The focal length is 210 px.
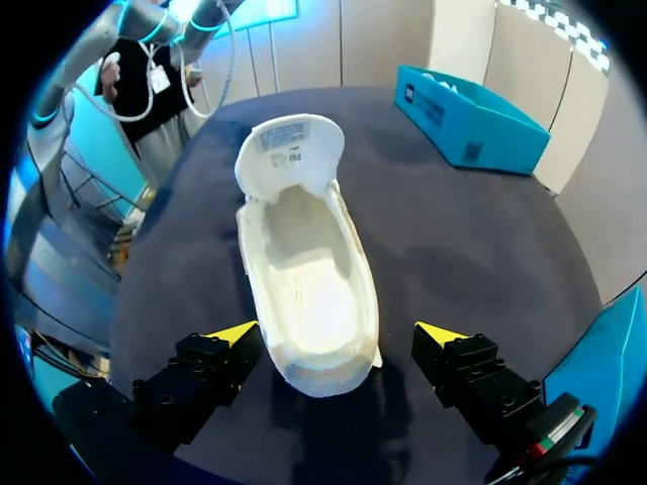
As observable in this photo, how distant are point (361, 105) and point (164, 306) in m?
0.668

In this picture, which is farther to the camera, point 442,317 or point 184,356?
point 442,317

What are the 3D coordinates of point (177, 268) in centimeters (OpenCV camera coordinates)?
(-23.2, 2.8, 24.4)

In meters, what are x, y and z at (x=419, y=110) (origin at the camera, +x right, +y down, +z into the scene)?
(0.202, -0.342, 0.419)

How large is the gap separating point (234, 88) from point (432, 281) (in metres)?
2.170

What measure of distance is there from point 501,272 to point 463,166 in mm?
240

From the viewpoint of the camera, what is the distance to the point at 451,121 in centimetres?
31.7

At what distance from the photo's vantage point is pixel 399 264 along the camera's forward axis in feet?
0.805

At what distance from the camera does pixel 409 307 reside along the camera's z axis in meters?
0.216

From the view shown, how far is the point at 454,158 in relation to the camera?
34.7 cm

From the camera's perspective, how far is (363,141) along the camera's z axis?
15.57 inches

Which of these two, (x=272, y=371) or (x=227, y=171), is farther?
(x=227, y=171)

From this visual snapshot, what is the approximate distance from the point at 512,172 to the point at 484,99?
0.313m

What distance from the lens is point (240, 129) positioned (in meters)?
0.467

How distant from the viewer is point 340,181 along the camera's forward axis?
0.326 metres

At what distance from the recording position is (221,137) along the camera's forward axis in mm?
449

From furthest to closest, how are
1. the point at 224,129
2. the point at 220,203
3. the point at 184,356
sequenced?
the point at 224,129
the point at 220,203
the point at 184,356

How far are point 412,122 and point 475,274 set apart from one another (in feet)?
1.414

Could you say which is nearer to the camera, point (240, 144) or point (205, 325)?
point (205, 325)

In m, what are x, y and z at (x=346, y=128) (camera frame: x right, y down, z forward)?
(0.020, -0.273, 0.431)

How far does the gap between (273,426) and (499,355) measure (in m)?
0.263

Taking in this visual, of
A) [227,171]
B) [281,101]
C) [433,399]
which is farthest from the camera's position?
[281,101]

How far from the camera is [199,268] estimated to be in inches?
9.63
